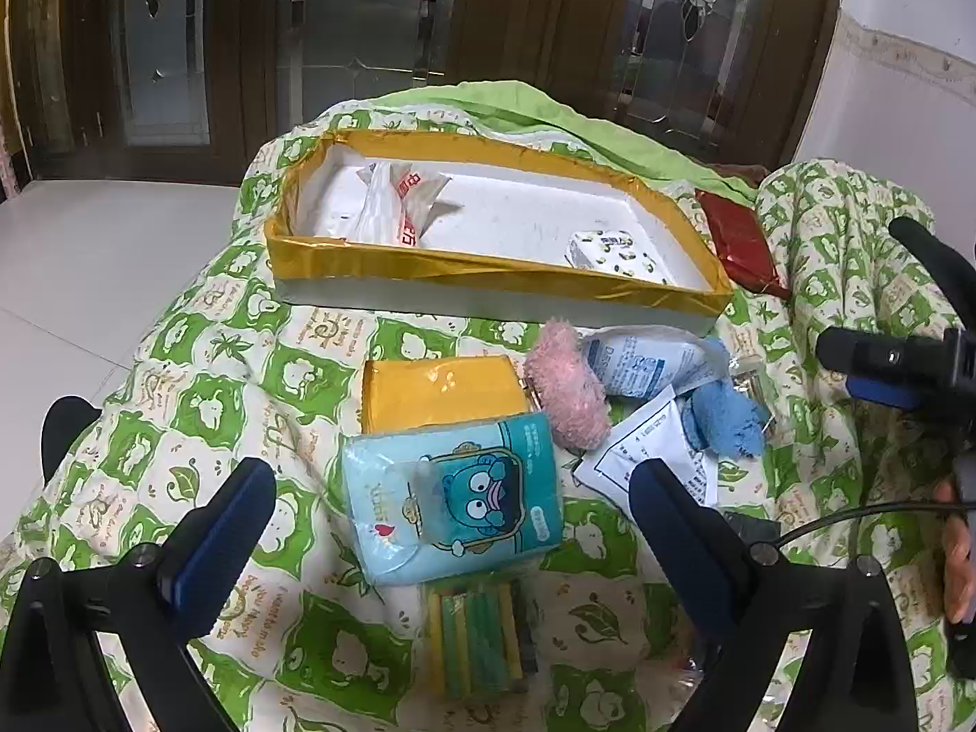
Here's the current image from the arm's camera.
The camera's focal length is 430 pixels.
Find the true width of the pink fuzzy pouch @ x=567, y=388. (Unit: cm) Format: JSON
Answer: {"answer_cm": 2.7}
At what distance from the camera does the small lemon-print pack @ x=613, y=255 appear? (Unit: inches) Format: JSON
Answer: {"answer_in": 11.0}
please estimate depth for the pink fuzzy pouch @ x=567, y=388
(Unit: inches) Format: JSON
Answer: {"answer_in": 6.9}
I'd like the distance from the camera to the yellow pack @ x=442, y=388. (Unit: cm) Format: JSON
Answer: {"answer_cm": 18.7}
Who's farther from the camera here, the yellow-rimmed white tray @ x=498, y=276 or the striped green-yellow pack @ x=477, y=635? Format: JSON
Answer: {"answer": "yellow-rimmed white tray"}
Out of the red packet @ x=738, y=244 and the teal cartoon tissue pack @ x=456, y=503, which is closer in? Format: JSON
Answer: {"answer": "teal cartoon tissue pack"}
